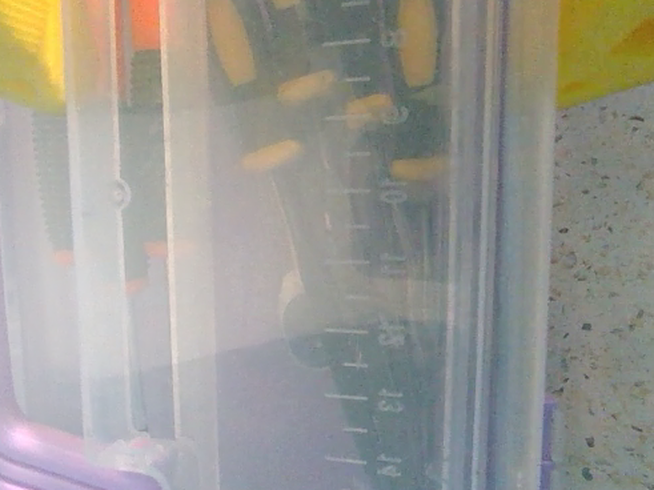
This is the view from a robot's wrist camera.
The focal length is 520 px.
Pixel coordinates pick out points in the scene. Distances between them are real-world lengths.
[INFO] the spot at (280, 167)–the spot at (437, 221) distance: 2.6 centimeters
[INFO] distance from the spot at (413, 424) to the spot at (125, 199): 6.1 centimeters
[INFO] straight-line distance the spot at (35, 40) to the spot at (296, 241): 4.5 centimeters
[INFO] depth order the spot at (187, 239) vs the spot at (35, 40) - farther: the spot at (187, 239)
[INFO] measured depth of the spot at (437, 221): 7.5 centimeters
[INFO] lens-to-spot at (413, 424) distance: 8.0 centimeters
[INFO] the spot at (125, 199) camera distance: 8.9 centimeters
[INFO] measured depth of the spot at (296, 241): 8.3 centimeters
